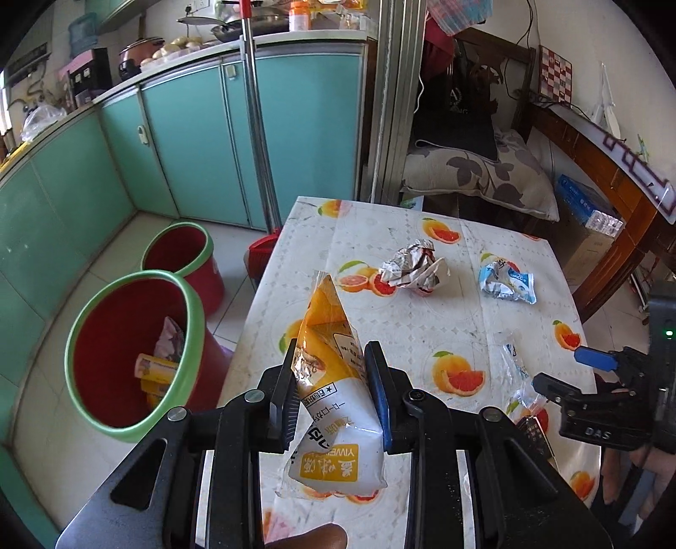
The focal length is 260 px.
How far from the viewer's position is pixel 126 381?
12.66 inches

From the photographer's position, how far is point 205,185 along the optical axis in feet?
3.04

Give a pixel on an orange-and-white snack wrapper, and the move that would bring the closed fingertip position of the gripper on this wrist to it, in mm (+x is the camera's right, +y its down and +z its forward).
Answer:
(328, 372), offset (-2, 0, -40)

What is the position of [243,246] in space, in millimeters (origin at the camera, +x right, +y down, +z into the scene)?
(-372, -128, 1026)

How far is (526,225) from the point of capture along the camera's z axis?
765 mm

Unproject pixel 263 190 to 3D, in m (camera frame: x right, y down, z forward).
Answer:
(-0.213, -0.264, 0.737)

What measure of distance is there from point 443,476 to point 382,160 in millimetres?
492

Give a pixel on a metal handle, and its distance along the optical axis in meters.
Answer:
[254, 127], 0.563 meters

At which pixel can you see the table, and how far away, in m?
(423, 304), 0.331 m

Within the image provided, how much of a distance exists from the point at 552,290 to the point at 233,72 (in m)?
0.95

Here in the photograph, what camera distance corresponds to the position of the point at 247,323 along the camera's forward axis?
1.012ft

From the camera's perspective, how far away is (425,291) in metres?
0.33

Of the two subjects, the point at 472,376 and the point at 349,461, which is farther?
the point at 472,376

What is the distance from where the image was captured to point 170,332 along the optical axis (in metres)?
0.39

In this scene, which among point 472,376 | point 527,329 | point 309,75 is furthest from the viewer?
point 309,75

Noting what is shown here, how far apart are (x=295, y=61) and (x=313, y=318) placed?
0.71 m

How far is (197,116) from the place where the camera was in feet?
2.23

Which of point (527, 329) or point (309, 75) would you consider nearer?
point (527, 329)

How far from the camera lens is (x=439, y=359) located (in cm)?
28.2

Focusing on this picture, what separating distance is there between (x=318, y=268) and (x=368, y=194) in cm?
24.0
